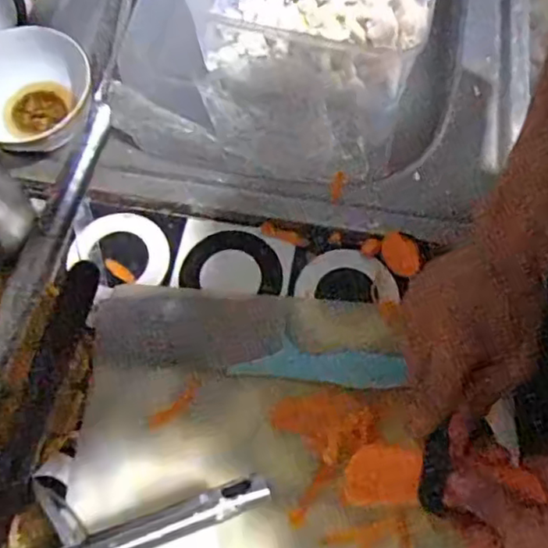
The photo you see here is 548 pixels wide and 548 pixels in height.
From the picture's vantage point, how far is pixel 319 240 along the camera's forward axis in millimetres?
515

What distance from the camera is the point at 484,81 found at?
56.7 centimetres

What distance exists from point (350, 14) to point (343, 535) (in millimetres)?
424

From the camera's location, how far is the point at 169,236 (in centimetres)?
52.7

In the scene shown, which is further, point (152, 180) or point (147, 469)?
point (152, 180)

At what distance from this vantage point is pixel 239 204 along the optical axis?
52.4 centimetres

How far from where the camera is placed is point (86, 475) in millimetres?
456

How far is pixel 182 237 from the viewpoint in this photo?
1.709 feet

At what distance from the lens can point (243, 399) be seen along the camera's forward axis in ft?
1.55

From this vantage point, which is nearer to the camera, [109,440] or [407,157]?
[109,440]

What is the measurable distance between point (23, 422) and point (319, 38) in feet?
1.24

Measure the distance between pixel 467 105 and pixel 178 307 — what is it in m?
0.33

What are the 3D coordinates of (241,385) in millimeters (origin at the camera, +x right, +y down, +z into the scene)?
(-25, 85, 477)

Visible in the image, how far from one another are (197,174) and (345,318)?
18.0cm

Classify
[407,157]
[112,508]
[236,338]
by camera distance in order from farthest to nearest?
1. [407,157]
2. [236,338]
3. [112,508]

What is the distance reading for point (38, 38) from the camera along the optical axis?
1.664 feet

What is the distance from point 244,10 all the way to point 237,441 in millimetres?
372

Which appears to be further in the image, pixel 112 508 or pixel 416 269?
pixel 416 269

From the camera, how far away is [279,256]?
51.7cm

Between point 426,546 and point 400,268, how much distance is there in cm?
20.3

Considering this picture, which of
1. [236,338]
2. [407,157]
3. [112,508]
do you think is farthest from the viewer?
[407,157]

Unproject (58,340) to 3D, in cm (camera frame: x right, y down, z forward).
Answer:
(-13.5, 4.1, 39.0)

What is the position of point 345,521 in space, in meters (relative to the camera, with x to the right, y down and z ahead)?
(0.050, 0.172, 0.444)
